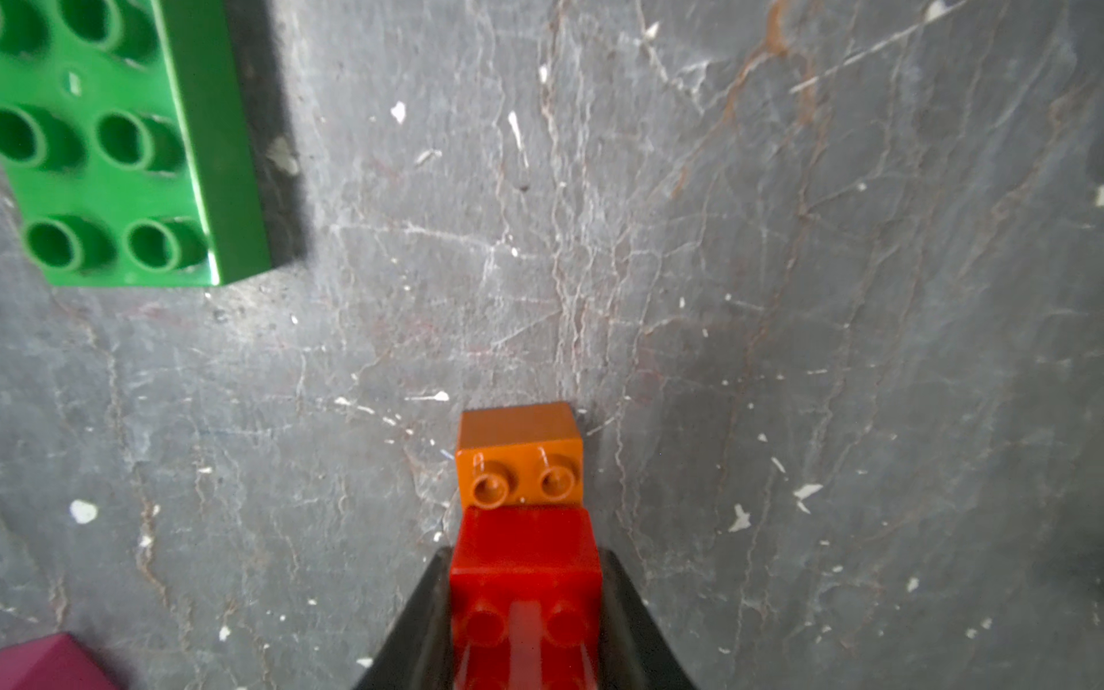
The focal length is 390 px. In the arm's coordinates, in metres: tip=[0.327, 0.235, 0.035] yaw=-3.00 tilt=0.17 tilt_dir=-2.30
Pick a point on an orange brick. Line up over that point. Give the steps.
Orange brick: at (519, 447)
Spot straight below the gripper: (534, 566)
Gap right in the picture ~ -0.002 m
Gap up in the picture ~ 0.026 m
Picture right, in the arm's axes = (cos(yaw), sin(yaw)) = (cos(-3.00), sin(-3.00)) = (-0.990, -0.141)
Picture up, in the arm's axes = (-sin(yaw), cos(yaw)) = (0.141, -0.990)
Move = gap right * picture right + gap up * picture up = -0.002 * (-0.990, -0.141) + 0.026 * (0.141, -0.990) = (0.006, -0.025) m
New position = tip + move = (0.327, 0.235) + (0.006, -0.025) = (0.333, 0.210) m
Length of the move = sqrt(0.006**2 + (-0.025)**2) = 0.026 m
Lined up before moving (within 0.02 m)? 0.026 >= 0.02, so no
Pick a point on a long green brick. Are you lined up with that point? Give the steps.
Long green brick: at (124, 137)
Spot straight below the gripper: (534, 566)
Gap right in the picture ~ -0.070 m
Gap up in the picture ~ 0.088 m
Picture right, in the arm's axes = (cos(yaw), sin(yaw)) = (cos(-3.00), sin(-3.00)) = (-0.990, -0.141)
Picture up, in the arm's axes = (-sin(yaw), cos(yaw)) = (0.141, -0.990)
Move = gap right * picture right + gap up * picture up = -0.070 * (-0.990, -0.141) + 0.088 * (0.141, -0.990) = (0.082, -0.077) m
New position = tip + move = (0.327, 0.235) + (0.082, -0.077) = (0.409, 0.158) m
Length of the move = sqrt(0.082**2 + (-0.077)**2) = 0.112 m
Lined up (within 0.02 m)? 0.112 >= 0.02, so no
